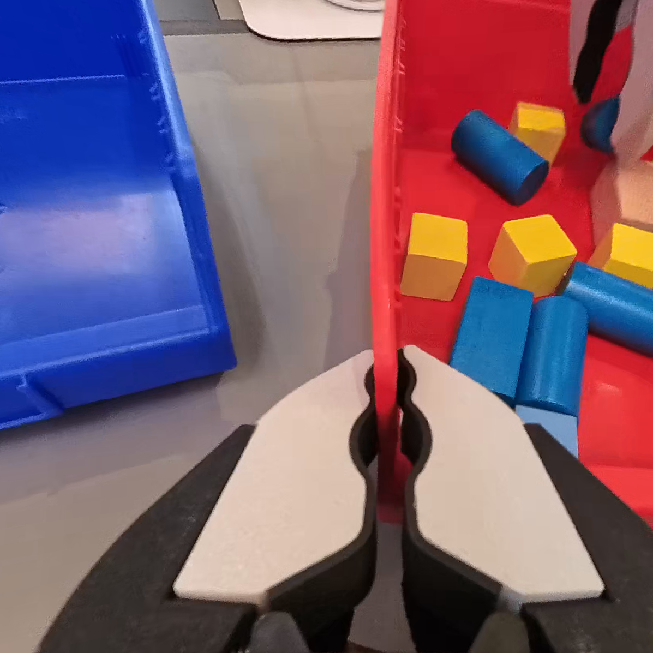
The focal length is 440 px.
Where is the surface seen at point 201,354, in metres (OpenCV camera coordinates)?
(-0.044, 0.013, 0.173)

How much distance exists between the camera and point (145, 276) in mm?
249

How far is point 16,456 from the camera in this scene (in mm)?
191

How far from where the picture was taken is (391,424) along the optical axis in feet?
0.362

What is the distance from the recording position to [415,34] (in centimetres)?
29.1

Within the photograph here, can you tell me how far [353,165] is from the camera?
1.021ft

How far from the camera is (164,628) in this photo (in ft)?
0.189

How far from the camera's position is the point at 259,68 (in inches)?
15.22

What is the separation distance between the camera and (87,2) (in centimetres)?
33.6

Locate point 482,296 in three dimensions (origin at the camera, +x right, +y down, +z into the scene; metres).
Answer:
(0.074, -0.012, 0.196)

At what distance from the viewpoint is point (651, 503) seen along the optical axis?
0.114 metres

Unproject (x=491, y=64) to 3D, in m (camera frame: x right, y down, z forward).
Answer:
(0.111, -0.164, 0.295)
